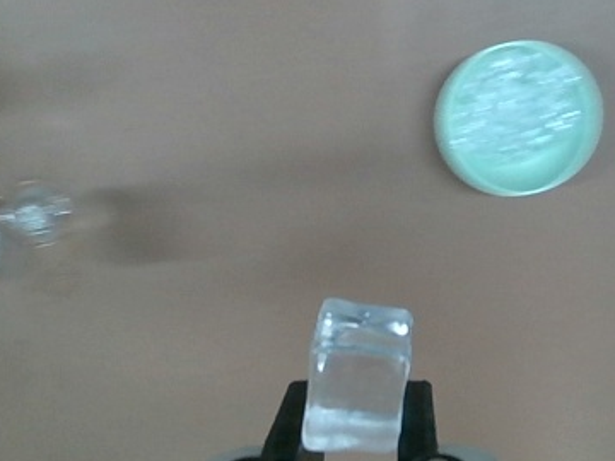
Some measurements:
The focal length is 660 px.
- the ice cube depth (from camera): 14.2 cm.
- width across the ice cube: 2.1 cm.
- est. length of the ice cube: 3.1 cm.
